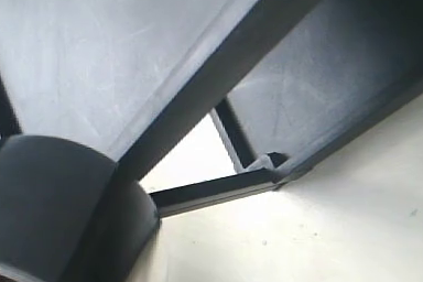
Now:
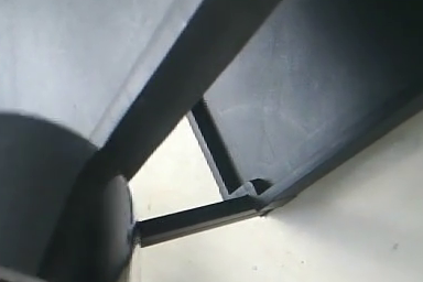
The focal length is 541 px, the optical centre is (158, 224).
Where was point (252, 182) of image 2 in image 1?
[269, 155]
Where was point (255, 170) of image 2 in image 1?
[270, 143]
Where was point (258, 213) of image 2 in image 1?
[274, 186]
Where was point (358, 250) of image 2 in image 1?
[375, 218]
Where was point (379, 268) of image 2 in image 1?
[396, 234]
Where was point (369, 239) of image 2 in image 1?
[387, 206]
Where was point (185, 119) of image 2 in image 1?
hidden
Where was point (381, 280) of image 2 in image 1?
[398, 246]
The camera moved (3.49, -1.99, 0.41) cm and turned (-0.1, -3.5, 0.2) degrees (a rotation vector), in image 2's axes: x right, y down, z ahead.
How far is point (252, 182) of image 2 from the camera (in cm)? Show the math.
In image 1: (269, 155)
Lens distortion: small
Without the rotation = (269, 155) rotated by (0.1, 3.5, -0.2) degrees = (304, 153)
Parallax in x = 304 - 252 = 52 px
Pixels from centre = 304 - 158 = 146 px
Depth = (focal length · move right - pixels from centre · move ahead) / parallax = (541 · 3.49 - 146 · 0.41) / 52 = (1888.09 - 59.86) / 52 = 1828.23 / 52 = 35.2 cm
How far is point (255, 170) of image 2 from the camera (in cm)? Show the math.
In image 1: (270, 143)
Lens distortion: small
Without the rotation = (270, 143) rotated by (0.1, 3.5, -0.2) degrees = (305, 140)
Parallax in x = 305 - 255 = 50 px
Pixels from centre = 305 - 158 = 147 px
Depth = (focal length · move right - pixels from centre · move ahead) / parallax = (541 · 3.49 - 147 · 0.41) / 50 = (1888.09 - 60.27) / 50 = 1827.82 / 50 = 36.6 cm
